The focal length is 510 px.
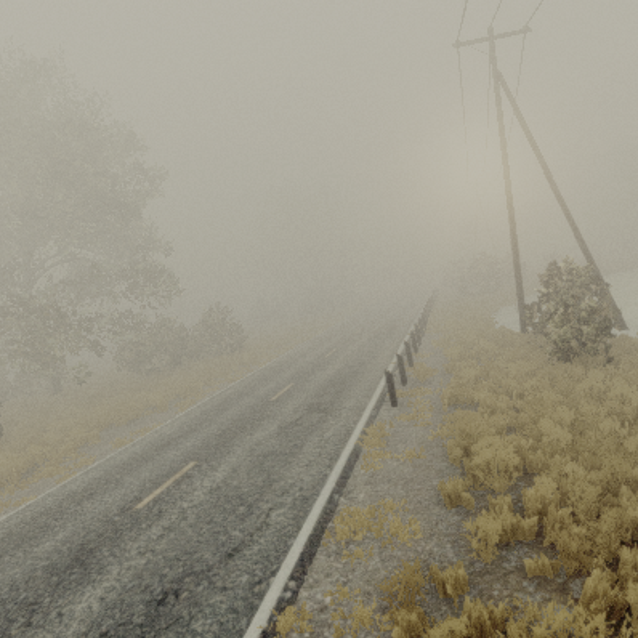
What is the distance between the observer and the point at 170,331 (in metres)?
32.9

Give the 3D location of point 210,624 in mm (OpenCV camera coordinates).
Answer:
(-1172, 3458, 6165)

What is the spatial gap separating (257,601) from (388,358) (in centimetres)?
1528

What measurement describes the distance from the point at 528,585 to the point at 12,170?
3024 cm

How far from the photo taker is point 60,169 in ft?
84.3

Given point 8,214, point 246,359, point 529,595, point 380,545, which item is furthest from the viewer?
point 8,214

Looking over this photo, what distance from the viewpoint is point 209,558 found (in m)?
7.66

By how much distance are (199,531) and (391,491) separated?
10.4 ft

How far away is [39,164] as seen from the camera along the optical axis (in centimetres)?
2784

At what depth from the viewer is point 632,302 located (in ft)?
84.8

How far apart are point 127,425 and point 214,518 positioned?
39.2 feet

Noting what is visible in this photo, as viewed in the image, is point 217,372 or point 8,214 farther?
point 8,214

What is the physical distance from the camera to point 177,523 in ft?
29.8

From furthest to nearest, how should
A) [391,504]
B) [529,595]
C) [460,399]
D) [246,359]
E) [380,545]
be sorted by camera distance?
1. [246,359]
2. [460,399]
3. [391,504]
4. [380,545]
5. [529,595]

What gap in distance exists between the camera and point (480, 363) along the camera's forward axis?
57.4ft

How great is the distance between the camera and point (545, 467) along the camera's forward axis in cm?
836

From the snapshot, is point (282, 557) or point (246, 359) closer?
point (282, 557)

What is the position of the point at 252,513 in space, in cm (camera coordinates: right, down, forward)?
(-103, 322, 883)

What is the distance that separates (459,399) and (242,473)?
18.8ft

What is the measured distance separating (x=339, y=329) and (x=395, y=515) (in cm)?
2908

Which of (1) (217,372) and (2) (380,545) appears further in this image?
(1) (217,372)
